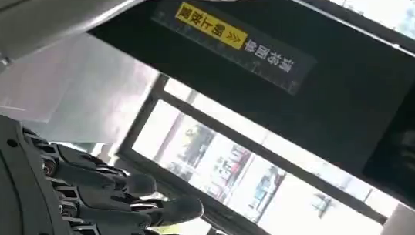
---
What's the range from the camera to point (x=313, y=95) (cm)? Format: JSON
{"answer_cm": 40.4}
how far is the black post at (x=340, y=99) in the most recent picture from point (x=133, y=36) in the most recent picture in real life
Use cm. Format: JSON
{"answer_cm": 27.5}
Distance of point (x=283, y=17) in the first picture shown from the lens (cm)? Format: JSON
{"answer_cm": 41.7}
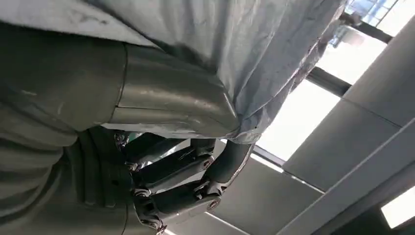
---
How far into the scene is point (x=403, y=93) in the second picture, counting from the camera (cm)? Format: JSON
{"answer_cm": 212.4}
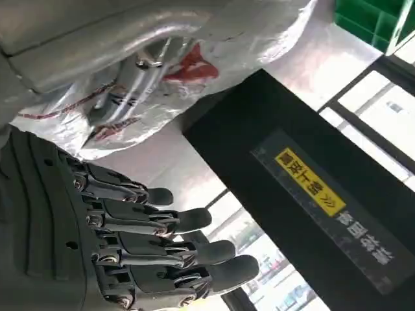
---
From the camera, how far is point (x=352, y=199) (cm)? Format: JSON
{"answer_cm": 32.4}
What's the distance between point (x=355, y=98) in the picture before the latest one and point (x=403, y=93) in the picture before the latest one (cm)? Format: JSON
{"answer_cm": 40.9}
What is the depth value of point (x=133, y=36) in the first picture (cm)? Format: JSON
{"answer_cm": 45.6}
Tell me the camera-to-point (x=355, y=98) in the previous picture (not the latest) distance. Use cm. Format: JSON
{"answer_cm": 230.9}
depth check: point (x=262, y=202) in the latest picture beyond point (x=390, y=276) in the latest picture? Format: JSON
{"answer": true}
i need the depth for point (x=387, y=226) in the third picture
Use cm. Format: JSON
{"answer_cm": 30.4}
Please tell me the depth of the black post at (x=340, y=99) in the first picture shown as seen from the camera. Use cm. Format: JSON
{"answer_cm": 39.8}
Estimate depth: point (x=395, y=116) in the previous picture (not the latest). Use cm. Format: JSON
{"answer_cm": 221.7}
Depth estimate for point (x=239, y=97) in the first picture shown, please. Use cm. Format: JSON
{"answer_cm": 42.2}
